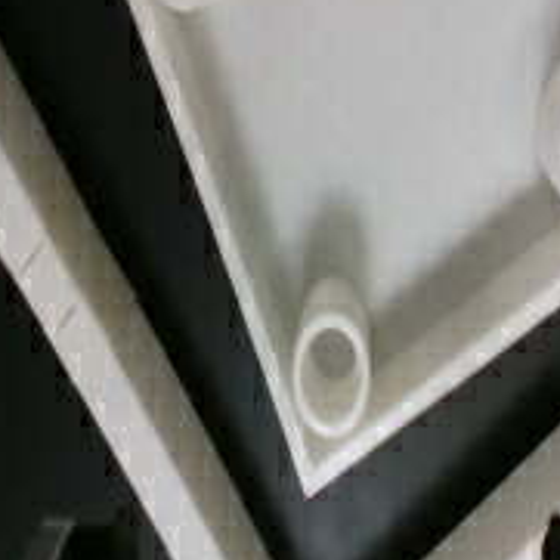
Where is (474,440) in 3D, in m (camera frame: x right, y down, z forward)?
(0.094, 0.043, 0.229)

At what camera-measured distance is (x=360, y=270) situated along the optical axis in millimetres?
219

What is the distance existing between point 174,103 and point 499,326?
5.30 inches

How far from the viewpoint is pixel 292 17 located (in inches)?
7.91

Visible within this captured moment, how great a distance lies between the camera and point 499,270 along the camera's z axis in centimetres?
21.0

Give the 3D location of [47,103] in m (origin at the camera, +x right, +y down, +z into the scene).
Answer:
(-0.101, -0.043, 0.222)

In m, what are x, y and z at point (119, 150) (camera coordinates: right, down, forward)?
(-0.071, -0.032, 0.222)

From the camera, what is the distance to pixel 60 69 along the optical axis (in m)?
0.218

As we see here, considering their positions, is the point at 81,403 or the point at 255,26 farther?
the point at 81,403

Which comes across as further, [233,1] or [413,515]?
[413,515]

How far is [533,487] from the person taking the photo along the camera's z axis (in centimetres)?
21.4

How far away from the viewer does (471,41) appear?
0.194 m

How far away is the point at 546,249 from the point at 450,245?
0.038 metres

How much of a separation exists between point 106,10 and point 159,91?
2.7 centimetres

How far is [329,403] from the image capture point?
0.214 m

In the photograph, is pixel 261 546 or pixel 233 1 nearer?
pixel 233 1

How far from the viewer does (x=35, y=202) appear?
0.205 m

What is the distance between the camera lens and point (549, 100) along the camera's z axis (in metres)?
0.187

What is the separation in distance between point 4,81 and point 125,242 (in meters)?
0.060

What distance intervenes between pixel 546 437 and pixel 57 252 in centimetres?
22.3

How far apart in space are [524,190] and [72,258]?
191 millimetres
